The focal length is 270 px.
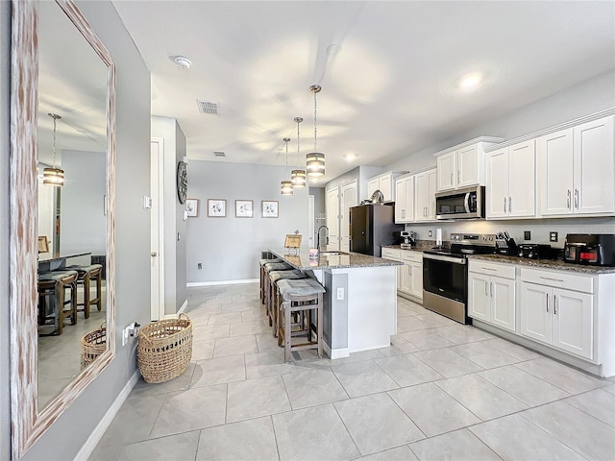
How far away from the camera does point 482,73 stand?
256 cm

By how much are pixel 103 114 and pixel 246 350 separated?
91.1 inches

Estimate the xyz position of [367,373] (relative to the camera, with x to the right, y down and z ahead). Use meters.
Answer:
(0.52, 1.23, 2.29)

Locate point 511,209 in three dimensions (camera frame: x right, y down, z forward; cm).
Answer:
(243, -25, 316)

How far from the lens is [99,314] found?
5.32 ft

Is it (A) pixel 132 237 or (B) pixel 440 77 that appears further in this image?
(B) pixel 440 77

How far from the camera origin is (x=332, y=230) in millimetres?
7918

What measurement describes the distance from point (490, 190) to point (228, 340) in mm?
3712

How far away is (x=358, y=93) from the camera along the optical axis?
292 cm

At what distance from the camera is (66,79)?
130 centimetres

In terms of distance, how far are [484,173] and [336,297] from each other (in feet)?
8.70

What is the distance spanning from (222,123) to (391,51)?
246 cm

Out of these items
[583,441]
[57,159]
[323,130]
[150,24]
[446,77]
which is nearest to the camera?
[57,159]

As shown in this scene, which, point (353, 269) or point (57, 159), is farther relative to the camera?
point (353, 269)

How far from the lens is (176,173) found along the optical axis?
3.68 meters

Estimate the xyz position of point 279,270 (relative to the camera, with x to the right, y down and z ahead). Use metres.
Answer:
(-0.38, 0.53, 3.51)

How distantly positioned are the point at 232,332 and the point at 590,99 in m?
4.57

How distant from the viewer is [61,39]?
4.10 feet

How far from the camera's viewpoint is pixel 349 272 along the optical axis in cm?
262

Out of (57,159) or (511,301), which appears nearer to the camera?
(57,159)

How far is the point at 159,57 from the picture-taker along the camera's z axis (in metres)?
2.31

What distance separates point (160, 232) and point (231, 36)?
2546 millimetres

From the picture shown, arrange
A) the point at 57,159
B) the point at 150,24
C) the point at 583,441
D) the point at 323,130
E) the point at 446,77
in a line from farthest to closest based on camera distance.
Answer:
the point at 323,130 → the point at 446,77 → the point at 150,24 → the point at 583,441 → the point at 57,159
